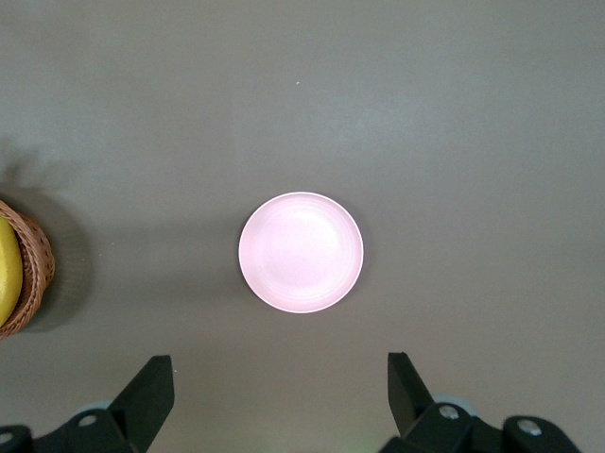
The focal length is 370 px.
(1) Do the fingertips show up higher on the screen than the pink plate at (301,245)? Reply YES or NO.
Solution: NO
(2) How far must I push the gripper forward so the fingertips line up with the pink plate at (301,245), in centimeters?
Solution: about 43.0 centimeters
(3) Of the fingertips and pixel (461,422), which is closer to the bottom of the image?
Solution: pixel (461,422)
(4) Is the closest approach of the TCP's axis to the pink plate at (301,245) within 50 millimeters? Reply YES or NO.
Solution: YES
